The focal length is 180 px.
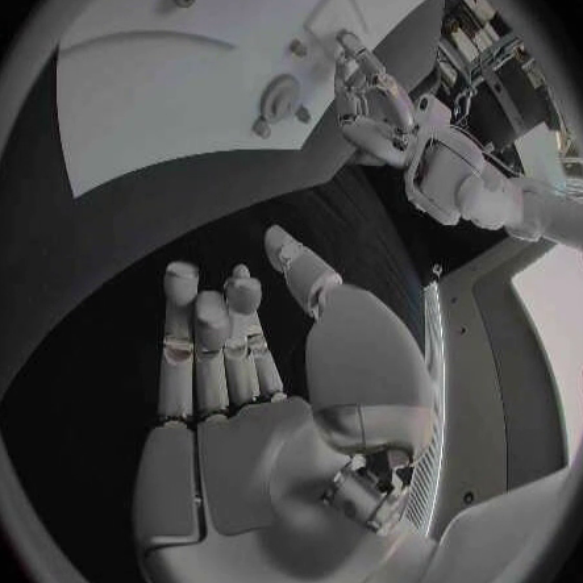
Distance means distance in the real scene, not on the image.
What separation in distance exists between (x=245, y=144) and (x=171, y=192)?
0.12 metres

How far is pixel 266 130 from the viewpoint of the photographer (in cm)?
20.3

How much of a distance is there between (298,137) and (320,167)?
27.7 centimetres

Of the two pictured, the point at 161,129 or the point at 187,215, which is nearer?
the point at 161,129

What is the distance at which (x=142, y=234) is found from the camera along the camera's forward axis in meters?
0.19

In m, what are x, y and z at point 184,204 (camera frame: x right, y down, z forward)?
(-0.162, -0.107, 0.229)

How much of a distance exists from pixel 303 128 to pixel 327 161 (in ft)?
0.97

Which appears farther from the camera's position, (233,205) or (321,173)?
(321,173)

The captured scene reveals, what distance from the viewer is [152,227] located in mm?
201

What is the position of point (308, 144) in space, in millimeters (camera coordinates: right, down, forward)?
(42, -279, 365)

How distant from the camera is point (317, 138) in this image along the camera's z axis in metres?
0.37

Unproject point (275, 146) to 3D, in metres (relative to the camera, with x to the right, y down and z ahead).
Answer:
(-0.028, -0.212, 0.284)

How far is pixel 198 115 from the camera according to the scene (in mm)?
132

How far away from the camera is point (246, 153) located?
248 mm

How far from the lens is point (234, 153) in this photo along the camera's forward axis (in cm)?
22.9

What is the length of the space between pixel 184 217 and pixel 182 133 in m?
0.14

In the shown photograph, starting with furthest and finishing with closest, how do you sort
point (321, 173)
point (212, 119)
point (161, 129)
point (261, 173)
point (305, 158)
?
point (321, 173) > point (305, 158) > point (261, 173) > point (212, 119) > point (161, 129)

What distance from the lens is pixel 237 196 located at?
0.34 m

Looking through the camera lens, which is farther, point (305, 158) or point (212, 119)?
point (305, 158)

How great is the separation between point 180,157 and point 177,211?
0.08 meters

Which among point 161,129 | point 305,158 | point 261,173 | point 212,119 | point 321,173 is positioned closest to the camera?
point 161,129

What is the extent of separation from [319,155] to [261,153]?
264 millimetres

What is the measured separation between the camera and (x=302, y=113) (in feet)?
0.76
